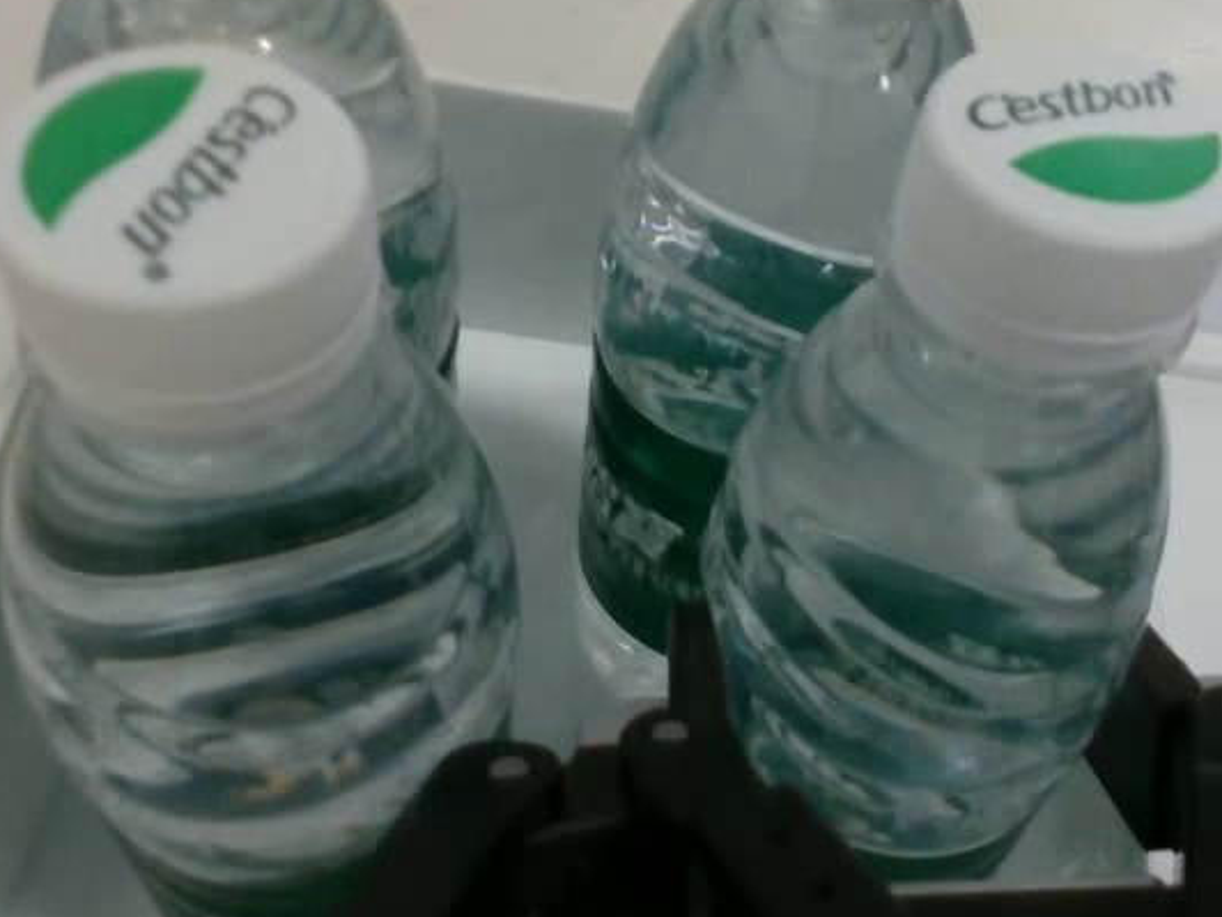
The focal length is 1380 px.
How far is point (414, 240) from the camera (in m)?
0.210
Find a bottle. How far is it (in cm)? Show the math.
Position in the image: (260, 578)
Endpoints: (2, 592), (456, 417)
Size in pixels = sqrt((456 - 2)**2 + (592 - 417)**2) = 487 px
Actual size ~ 5.1 cm
Depth = focal length * actual size / size in pixels = 1380 * 5.1 / 487 = 14.5 cm
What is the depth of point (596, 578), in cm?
26.8
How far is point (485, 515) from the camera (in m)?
0.166
